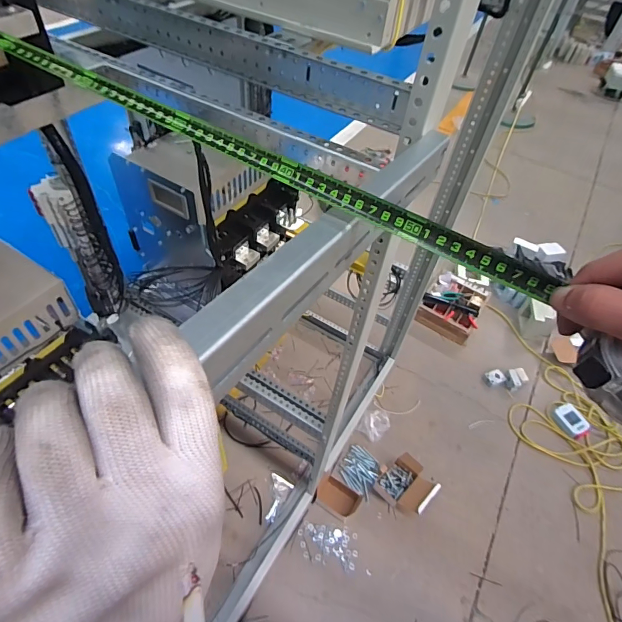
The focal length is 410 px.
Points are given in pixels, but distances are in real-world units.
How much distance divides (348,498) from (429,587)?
391mm

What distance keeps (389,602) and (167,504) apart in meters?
1.58

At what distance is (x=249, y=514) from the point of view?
4.838ft

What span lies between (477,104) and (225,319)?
44.11 inches

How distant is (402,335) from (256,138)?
131.9 centimetres

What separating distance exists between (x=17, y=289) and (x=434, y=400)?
1679 mm

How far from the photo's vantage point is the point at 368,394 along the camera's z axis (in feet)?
5.85

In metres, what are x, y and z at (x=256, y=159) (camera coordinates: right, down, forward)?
(-0.041, -0.112, 0.303)

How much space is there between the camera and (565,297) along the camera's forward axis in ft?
0.76

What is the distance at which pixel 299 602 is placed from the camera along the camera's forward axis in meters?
1.34

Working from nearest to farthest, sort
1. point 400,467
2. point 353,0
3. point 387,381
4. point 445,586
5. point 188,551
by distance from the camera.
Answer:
1. point 188,551
2. point 353,0
3. point 445,586
4. point 400,467
5. point 387,381

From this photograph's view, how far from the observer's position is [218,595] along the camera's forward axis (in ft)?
4.28

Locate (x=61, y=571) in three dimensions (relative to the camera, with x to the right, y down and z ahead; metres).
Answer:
(-0.076, 0.080, 0.122)

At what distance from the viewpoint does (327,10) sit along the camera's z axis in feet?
1.77

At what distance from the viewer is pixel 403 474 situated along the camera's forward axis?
161.5 centimetres

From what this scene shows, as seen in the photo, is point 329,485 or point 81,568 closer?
point 81,568

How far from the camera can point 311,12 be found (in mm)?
549

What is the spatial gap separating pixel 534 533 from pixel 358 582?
733 mm

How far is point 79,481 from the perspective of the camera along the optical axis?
0.13 meters

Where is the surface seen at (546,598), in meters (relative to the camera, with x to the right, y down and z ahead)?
(0.838, 1.023, 1.457)

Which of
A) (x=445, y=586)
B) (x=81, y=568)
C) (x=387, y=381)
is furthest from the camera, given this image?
(x=387, y=381)

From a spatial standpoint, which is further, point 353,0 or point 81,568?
point 353,0

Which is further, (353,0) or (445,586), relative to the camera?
(445,586)
